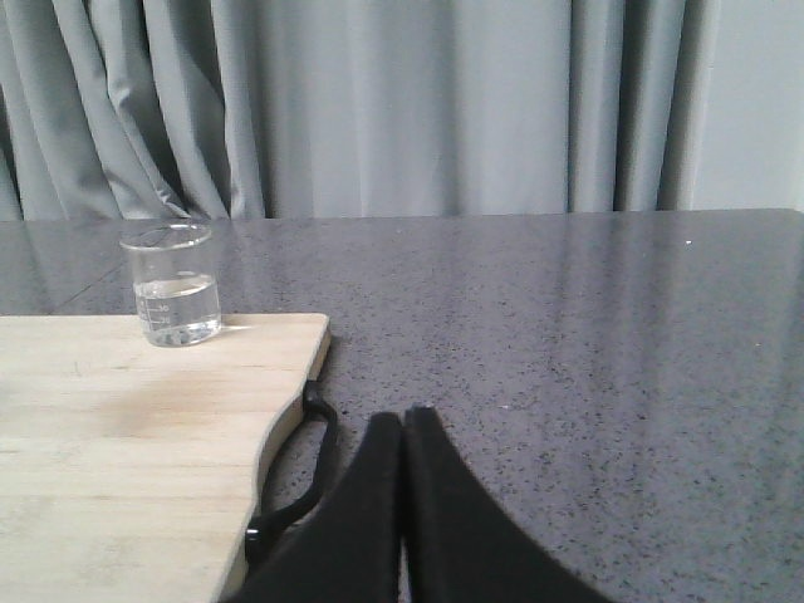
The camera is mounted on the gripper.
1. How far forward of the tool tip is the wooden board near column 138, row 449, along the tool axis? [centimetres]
12.5cm.
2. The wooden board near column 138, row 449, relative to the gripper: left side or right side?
Left.
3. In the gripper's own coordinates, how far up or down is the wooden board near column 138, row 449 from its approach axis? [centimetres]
Down 8.5cm.
